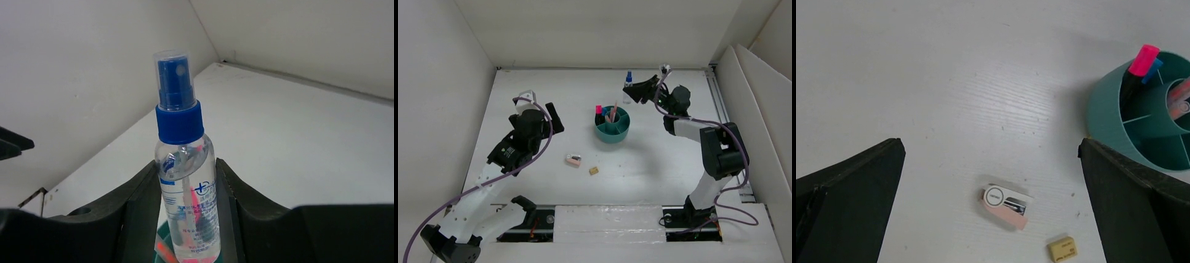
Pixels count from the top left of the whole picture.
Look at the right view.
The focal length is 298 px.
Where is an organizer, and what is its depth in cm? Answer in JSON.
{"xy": [1107, 116], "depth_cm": 34.7}
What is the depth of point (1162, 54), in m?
0.36
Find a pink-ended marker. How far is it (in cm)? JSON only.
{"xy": [1143, 61], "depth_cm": 32.7}
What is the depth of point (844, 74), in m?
0.35
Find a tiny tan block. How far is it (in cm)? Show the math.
Position in the image: (1062, 250)
Edge pixels: (1049, 254), (1074, 244)
Size in the image = √((1074 - 1049)² + (254 - 244)²) = 27 px
True size ≈ 3.5 cm
Distance from the camera = focal length × true size / size in the image = 298 × 3.5 / 27 = 38.6 cm
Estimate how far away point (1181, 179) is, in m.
0.45
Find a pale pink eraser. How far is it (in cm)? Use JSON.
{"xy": [1005, 204], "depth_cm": 35.3}
